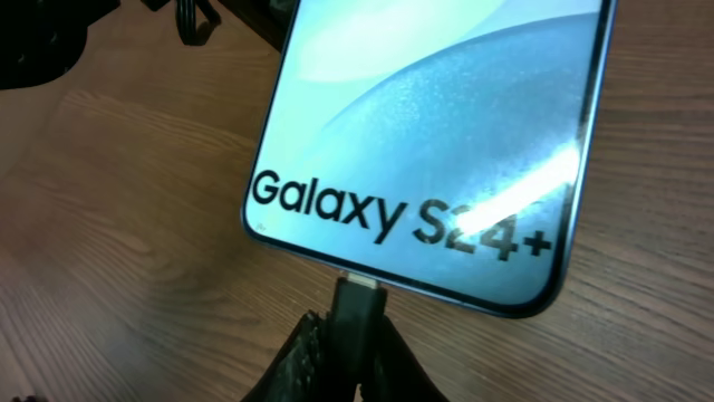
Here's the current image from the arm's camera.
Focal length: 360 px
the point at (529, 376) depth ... 9 inches
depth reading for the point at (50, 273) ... 19 inches
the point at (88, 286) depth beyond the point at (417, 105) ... 14 inches
